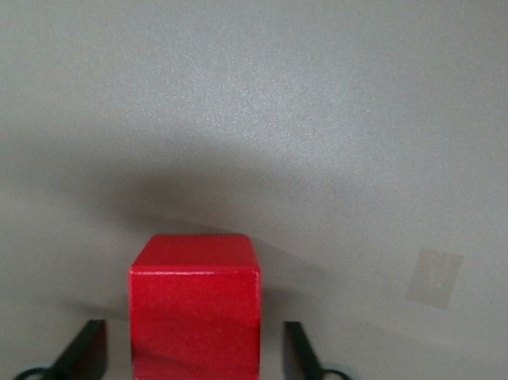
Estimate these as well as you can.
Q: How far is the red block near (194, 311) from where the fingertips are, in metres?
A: 0.030
